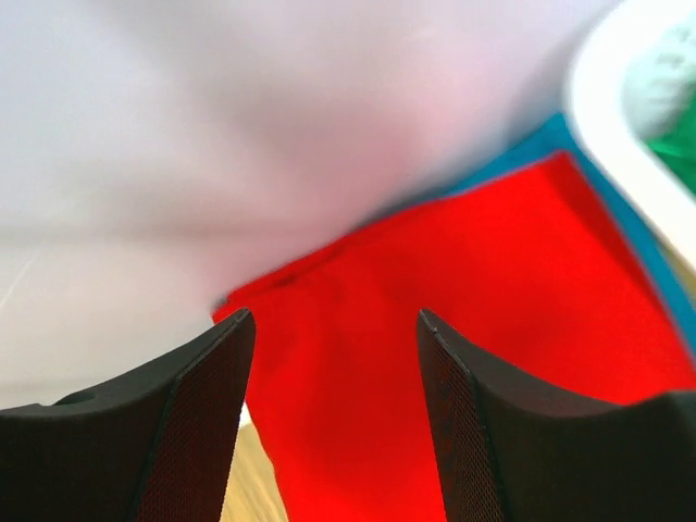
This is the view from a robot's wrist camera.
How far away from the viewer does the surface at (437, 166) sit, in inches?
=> The surface at (437, 166) sits about 8.3 in away.
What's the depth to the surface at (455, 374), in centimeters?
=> I'd estimate 9.5 cm.
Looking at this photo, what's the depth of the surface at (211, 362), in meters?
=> Roughly 0.105 m from the viewpoint.
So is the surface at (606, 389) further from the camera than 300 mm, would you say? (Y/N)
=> N.
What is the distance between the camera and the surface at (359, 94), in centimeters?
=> 13.8 cm, roughly.
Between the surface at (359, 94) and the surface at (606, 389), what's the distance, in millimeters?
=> About 179 mm.
